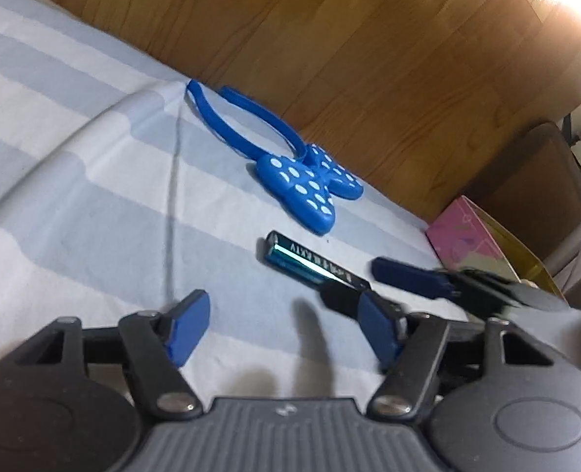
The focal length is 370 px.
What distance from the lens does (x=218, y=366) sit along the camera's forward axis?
14.4 centimetres

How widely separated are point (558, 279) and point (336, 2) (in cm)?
71.4

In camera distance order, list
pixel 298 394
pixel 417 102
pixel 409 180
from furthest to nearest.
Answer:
pixel 409 180 > pixel 417 102 > pixel 298 394

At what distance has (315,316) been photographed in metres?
0.205

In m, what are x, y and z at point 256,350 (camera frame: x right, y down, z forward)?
(-0.015, 0.053, 0.163)

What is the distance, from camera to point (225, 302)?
0.172m

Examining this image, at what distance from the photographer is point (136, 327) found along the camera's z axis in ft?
0.315

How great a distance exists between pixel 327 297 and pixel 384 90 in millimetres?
278

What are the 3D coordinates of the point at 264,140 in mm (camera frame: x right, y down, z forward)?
(-25, -91, 341)

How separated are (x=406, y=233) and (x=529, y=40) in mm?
303

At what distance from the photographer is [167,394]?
0.208 feet

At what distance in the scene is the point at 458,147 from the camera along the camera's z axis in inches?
18.23

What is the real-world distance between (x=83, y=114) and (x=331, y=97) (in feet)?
0.905

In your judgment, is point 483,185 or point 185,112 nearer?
point 185,112

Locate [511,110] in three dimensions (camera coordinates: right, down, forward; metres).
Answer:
(0.310, -0.170, 0.423)

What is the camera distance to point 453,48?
350 millimetres

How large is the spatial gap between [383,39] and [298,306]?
298mm

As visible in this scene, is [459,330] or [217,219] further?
[217,219]

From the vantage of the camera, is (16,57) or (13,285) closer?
(13,285)

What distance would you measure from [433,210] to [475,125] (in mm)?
147

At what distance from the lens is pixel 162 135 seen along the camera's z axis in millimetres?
234

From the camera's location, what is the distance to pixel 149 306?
0.143m

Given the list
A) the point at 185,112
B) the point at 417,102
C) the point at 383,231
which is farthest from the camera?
the point at 417,102
